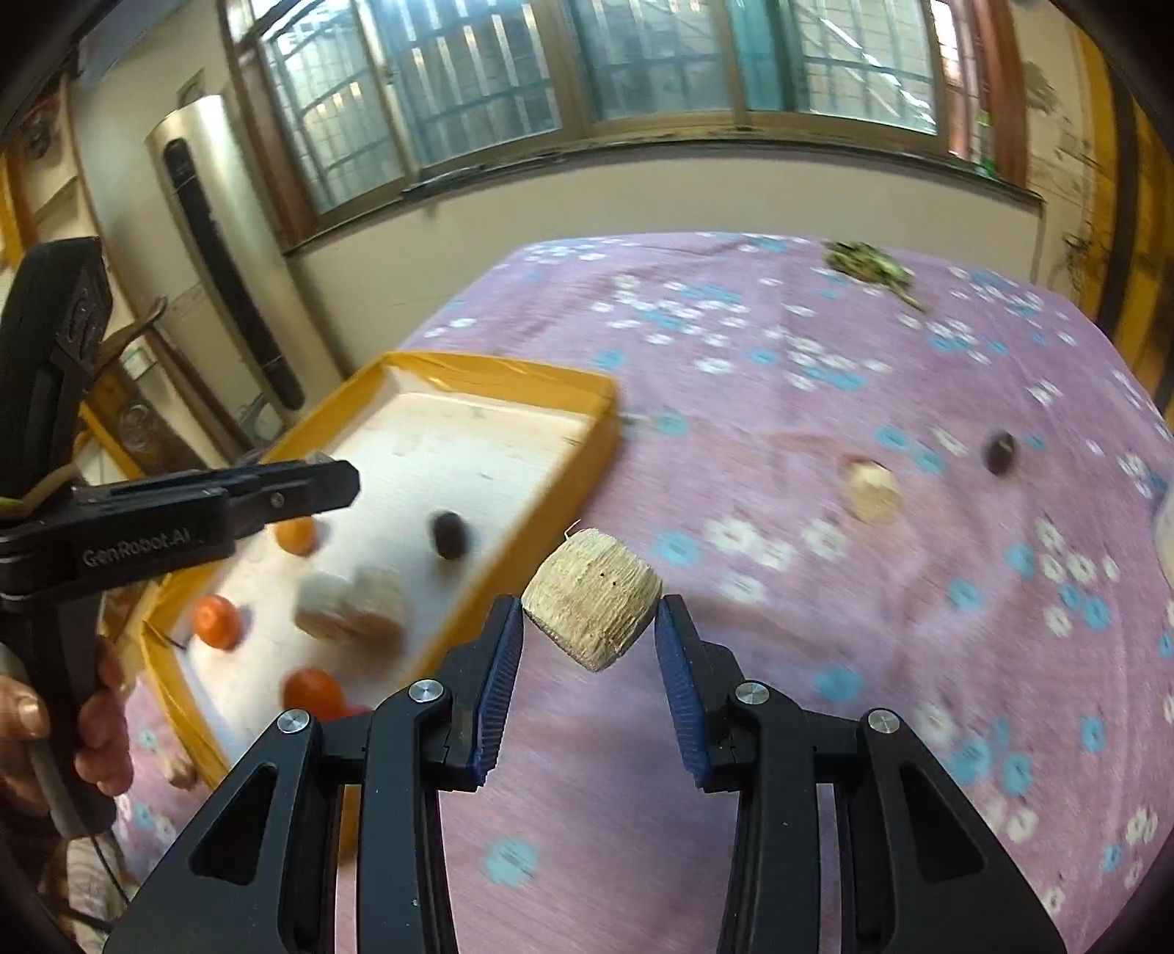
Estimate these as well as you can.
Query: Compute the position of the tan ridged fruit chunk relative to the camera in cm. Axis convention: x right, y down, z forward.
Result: (0.2, 2.8, 11.2)
